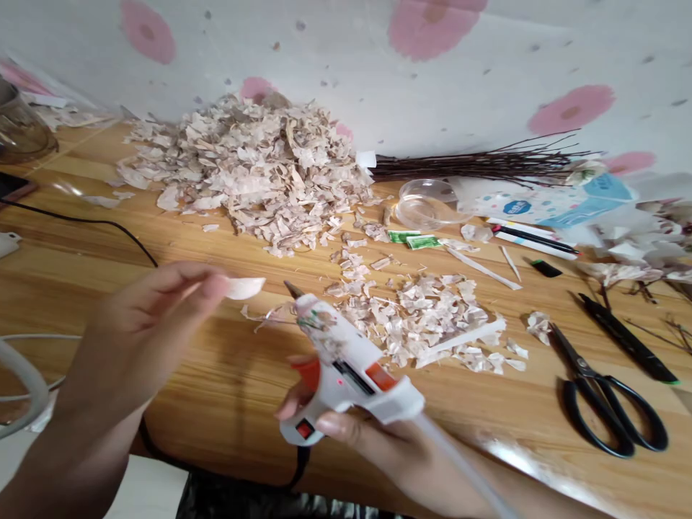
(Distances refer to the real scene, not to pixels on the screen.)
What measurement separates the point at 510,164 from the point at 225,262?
1.534 ft

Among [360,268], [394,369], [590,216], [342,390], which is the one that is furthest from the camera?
[590,216]

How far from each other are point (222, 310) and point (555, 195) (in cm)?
51.4

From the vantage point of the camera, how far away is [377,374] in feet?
0.47

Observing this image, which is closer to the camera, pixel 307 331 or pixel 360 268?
pixel 307 331

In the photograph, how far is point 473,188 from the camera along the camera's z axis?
0.39m

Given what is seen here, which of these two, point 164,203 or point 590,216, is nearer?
point 164,203

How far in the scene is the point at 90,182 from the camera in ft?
1.11

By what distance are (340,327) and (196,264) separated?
102mm

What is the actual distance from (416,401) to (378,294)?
190 mm

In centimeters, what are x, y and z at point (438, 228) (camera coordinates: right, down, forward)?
(14.6, -6.8, 40.5)

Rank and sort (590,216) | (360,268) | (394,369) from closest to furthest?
1. (394,369)
2. (360,268)
3. (590,216)

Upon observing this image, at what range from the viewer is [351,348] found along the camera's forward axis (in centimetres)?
14.0

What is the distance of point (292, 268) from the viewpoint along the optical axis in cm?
30.4

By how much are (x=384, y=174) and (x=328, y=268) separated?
0.28m

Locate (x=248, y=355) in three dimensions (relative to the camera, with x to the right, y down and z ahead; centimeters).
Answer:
(-10.6, 13.8, 23.5)

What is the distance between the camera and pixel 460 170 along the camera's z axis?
0.39 m

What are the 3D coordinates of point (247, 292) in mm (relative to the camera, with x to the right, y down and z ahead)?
(-58, 26, 126)

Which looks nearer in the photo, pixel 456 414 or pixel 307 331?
pixel 307 331

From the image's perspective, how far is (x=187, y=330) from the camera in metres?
0.11

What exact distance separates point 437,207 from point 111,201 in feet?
1.69

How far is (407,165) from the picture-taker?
42.6 centimetres

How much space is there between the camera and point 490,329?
0.32 meters
